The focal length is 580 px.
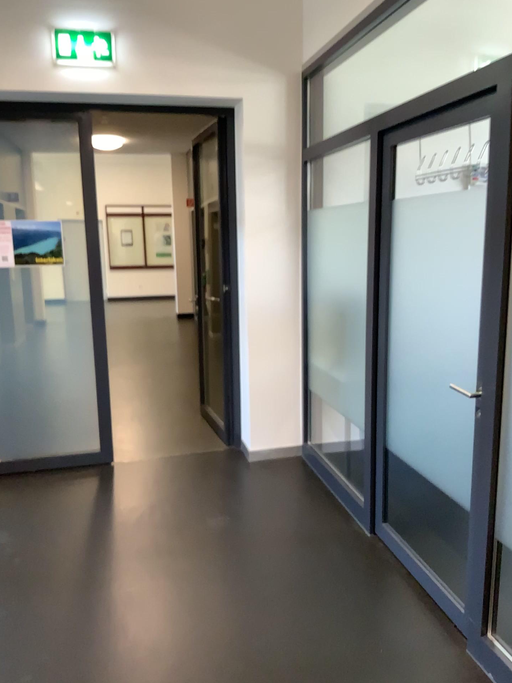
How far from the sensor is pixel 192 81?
356 centimetres

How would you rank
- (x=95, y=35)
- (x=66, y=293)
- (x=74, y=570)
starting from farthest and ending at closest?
(x=66, y=293) > (x=95, y=35) > (x=74, y=570)

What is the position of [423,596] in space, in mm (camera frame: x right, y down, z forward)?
(737, 1127, 2555)

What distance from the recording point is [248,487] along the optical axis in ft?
12.1

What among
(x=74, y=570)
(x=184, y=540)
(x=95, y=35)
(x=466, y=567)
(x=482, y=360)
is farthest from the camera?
(x=95, y=35)

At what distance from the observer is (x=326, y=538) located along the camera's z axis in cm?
307

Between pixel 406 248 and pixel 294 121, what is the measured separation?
60.5 inches

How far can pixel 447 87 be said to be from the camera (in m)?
2.18

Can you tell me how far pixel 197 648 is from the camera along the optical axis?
88.4 inches

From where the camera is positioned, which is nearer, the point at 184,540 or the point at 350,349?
the point at 184,540

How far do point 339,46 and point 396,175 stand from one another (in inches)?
34.2

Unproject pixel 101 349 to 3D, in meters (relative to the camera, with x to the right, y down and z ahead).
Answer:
(-1.06, 0.06, 3.93)

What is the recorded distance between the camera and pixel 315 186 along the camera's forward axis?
391 centimetres

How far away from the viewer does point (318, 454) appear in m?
3.87

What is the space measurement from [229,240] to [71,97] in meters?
1.36

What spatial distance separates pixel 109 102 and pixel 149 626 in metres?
2.91

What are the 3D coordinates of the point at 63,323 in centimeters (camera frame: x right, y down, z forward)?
(-132, -12, 394)

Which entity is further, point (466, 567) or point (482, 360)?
point (466, 567)

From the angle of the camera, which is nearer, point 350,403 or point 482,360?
point 482,360

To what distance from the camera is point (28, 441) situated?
401cm

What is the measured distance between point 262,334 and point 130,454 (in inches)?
52.2

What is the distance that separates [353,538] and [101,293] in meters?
2.26

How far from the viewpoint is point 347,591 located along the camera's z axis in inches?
103
